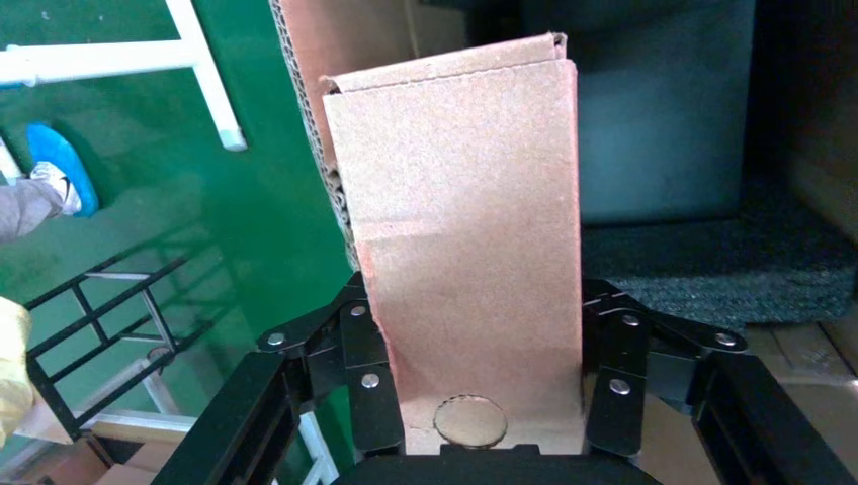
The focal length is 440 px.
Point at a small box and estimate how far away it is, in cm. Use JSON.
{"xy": [466, 254], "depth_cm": 11.0}
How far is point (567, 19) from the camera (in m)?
0.35
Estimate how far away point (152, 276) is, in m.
1.48
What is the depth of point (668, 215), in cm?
38.9
